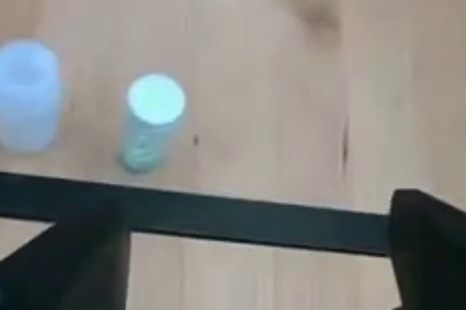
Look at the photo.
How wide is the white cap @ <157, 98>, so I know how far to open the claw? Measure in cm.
2.6 centimetres

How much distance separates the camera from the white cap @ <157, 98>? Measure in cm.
30.4 centimetres

